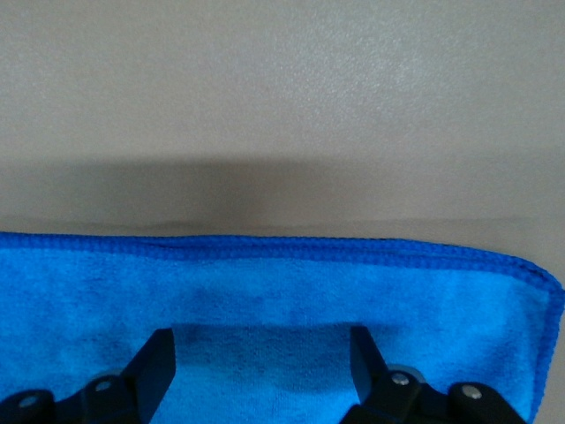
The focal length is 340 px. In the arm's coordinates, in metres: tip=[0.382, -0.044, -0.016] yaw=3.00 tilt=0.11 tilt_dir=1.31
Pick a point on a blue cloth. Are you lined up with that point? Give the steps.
Blue cloth: pixel (261, 311)
Spot straight below the gripper: (262, 337)
Offset right in the picture ≈ 0.001 m
Offset up in the picture ≈ 0.020 m
Picture right, in the arm's axes = (cos(yaw), sin(yaw)) = (cos(3.00), sin(3.00)) = (-0.990, 0.141)
Picture up, in the arm's axes = (-sin(yaw), cos(yaw)) = (-0.141, -0.990)
Move = offset right × picture right + offset up × picture up = 0.001 × (-0.990, 0.141) + 0.020 × (-0.141, -0.990) = (-0.004, -0.020) m
Target = tip + move = (0.382, -0.044) + (-0.004, -0.020) = (0.378, -0.064) m
Length of the move = √((-0.004)² + (-0.020)²) = 0.02040 m
Lined up (within 0.02 m)? 0.02040 ≥ 0.02, so no
